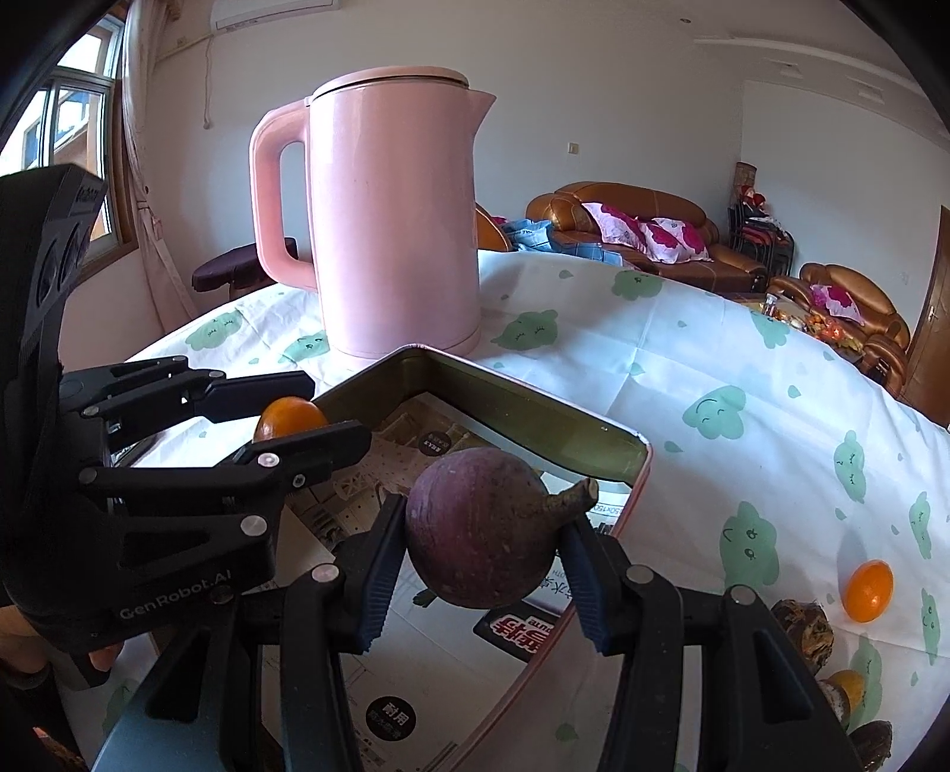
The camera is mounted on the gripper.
If a cover slid in from the right edge of the image, would the dark wrinkled fruit @ (483, 521) be hidden before or after the bright orange @ (285, 416)?
Answer:
Before
Reading the photo row by row from the bottom, which of the dark wrinkled fruit @ (483, 521) or the pink kettle would you reach first?
Answer:
The dark wrinkled fruit
Scanning this photo from top to bottom, which of the bright orange @ (285, 416) or the pink kettle do you reach last?
Answer:
The bright orange
Does nudging the bright orange @ (285, 416) toward the right edge of the picture mean closing in on the dark wrinkled fruit @ (483, 521) sideways?
Answer:
Yes
